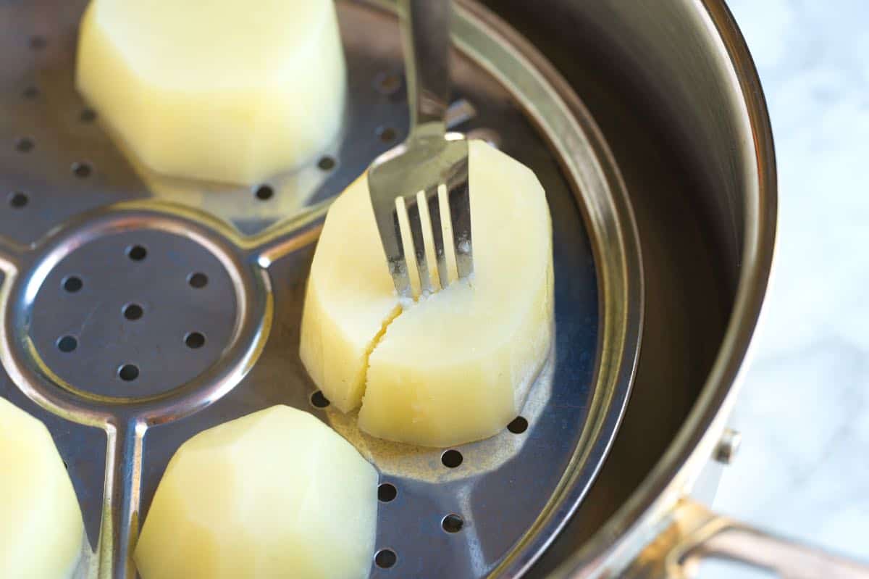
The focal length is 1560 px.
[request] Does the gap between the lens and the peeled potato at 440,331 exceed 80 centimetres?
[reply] No
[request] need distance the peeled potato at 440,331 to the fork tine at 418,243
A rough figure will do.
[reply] 2 centimetres
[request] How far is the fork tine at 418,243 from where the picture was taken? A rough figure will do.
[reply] 36 centimetres
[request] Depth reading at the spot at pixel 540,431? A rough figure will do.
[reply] 38 centimetres
